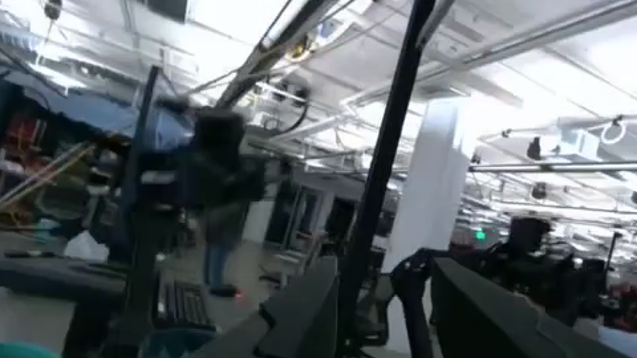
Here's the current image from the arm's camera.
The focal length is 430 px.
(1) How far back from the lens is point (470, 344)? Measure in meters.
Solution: 0.076 m
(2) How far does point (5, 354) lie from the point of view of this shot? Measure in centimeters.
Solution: 30.9 cm
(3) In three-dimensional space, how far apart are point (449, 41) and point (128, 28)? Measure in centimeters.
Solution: 331.2 cm
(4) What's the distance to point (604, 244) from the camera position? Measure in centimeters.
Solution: 459.9 cm
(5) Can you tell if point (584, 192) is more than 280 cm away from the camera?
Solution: Yes
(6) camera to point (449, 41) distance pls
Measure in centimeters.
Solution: 336.7 cm
